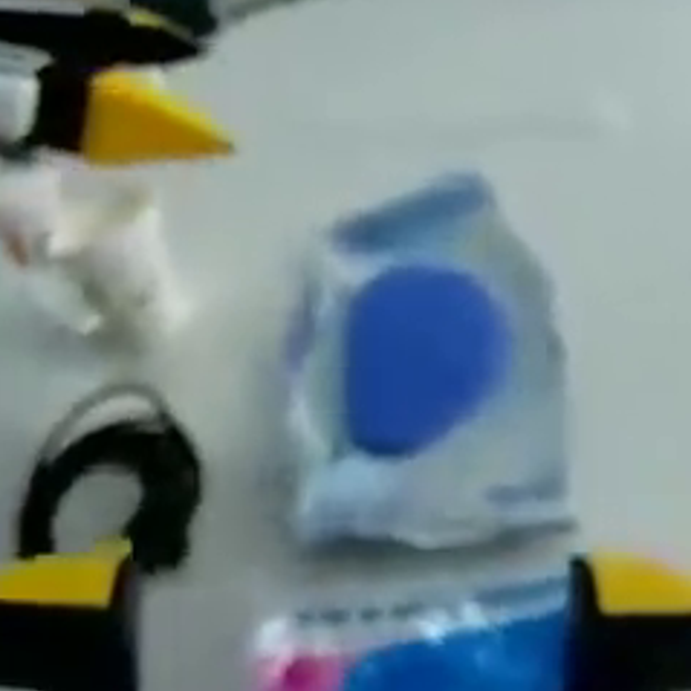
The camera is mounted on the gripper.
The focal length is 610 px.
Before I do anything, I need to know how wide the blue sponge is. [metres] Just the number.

0.075

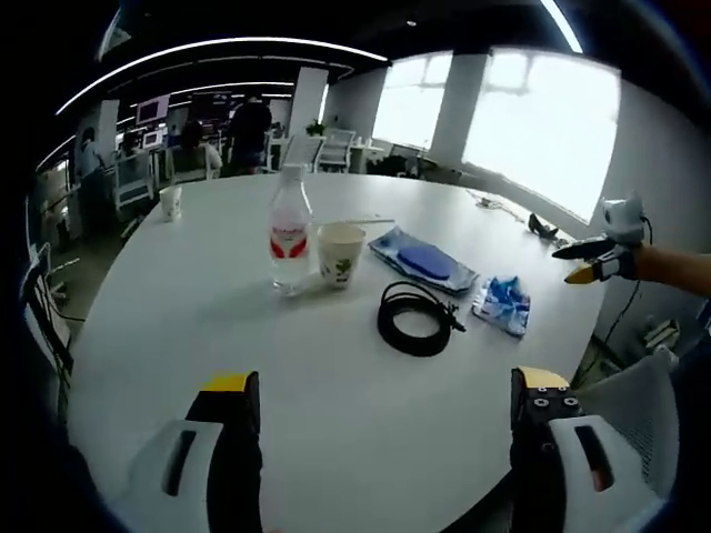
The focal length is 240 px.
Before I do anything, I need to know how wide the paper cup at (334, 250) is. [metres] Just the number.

0.057

